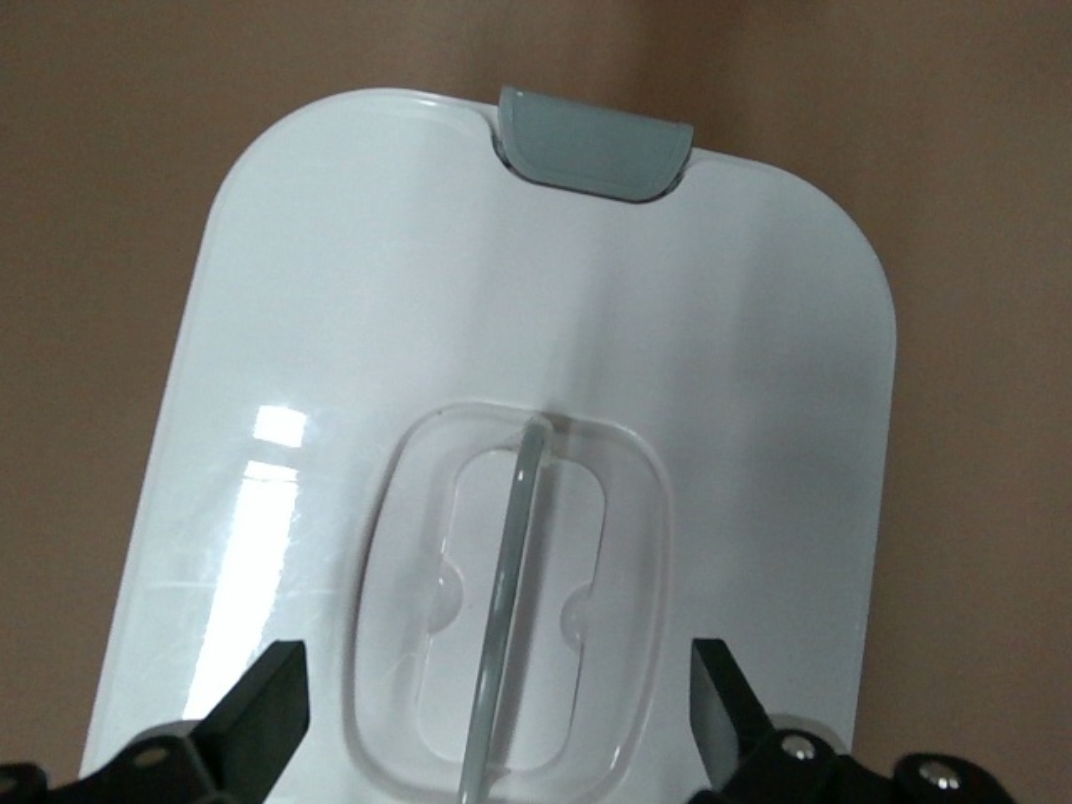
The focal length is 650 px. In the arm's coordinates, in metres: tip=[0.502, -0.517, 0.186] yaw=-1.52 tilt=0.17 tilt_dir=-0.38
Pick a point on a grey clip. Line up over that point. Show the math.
Grey clip: at (560, 143)
Where the gripper would land: (499, 595)
Gap right in the picture ≈ 0.026 m
Gap up in the picture ≈ 0.173 m
Picture right, in the arm's axes = (cos(yaw), sin(yaw)) = (cos(-1.52), sin(-1.52)) = (0.051, -0.999)
Picture up, in the arm's axes = (-sin(yaw), cos(yaw)) = (0.999, 0.051)
Move = gap right * picture right + gap up * picture up = 0.026 * (0.051, -0.999) + 0.173 * (0.999, 0.051) = (0.174, -0.017) m
Target = tip + move = (0.502, -0.517) + (0.174, -0.017) = (0.676, -0.534) m
Distance to move = sqrt(0.174^2 + (-0.017)^2) = 0.175 m
Lined up to begin with (within 0.02 m)? 0.175 >= 0.02, so no
